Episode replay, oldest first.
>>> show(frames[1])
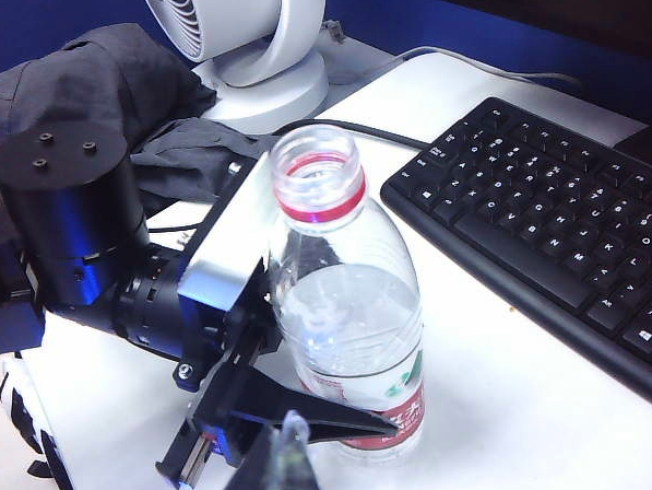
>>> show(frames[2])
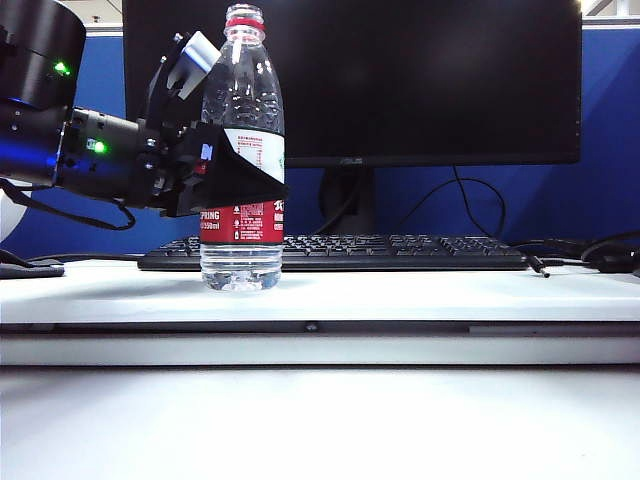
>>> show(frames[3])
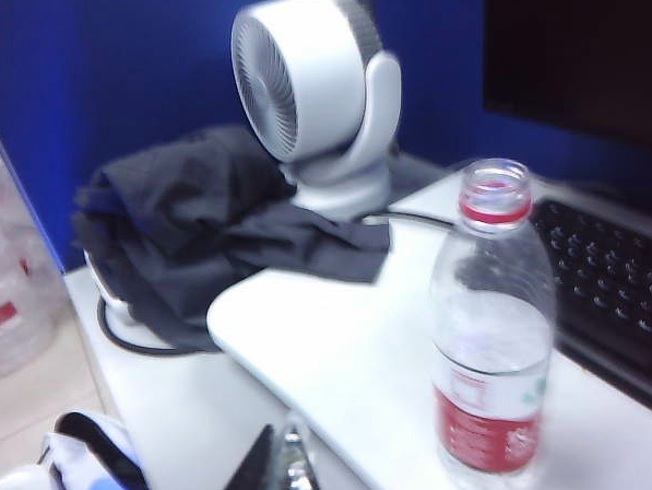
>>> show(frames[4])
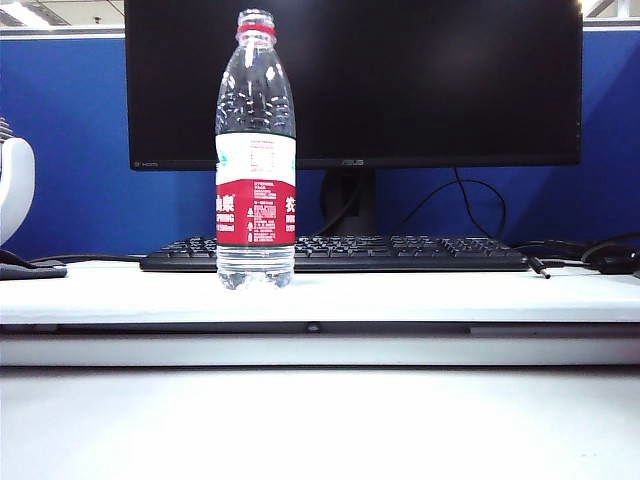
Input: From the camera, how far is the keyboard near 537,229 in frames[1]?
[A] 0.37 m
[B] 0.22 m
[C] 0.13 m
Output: A
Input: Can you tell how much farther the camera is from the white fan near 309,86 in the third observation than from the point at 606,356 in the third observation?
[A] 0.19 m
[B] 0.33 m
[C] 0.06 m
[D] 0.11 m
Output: A
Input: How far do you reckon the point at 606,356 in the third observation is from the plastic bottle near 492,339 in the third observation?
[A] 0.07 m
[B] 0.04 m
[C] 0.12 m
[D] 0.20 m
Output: D
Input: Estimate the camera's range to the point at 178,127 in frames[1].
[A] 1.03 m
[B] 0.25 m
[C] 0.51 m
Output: C
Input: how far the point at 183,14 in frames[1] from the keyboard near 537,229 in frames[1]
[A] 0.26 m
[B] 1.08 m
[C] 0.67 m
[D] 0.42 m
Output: D
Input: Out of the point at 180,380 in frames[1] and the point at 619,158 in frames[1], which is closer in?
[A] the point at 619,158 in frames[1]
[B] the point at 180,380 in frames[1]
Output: B
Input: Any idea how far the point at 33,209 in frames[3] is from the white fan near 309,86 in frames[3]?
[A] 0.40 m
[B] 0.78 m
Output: A
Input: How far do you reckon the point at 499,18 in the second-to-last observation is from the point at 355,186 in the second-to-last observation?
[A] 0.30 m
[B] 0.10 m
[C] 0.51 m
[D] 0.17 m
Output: A
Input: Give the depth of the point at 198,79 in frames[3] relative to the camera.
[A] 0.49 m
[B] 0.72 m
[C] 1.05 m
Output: B
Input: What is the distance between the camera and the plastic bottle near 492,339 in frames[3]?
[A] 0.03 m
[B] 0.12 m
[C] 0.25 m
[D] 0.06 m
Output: C
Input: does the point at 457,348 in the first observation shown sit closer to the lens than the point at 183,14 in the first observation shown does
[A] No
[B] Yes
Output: B
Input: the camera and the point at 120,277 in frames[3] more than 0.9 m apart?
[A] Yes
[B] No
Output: B
